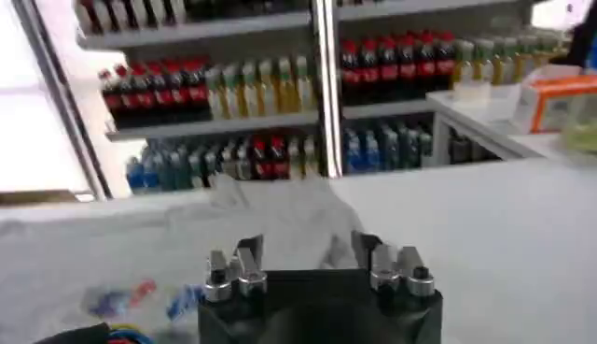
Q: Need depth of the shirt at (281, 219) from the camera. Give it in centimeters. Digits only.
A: 42.6
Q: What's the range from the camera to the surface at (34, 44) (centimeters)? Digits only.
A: 173.6
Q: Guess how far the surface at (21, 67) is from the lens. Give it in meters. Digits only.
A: 1.810
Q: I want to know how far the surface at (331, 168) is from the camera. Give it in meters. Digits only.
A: 1.214
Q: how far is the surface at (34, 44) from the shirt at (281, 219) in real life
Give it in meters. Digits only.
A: 2.140
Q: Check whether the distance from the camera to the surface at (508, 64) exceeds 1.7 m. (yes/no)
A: no
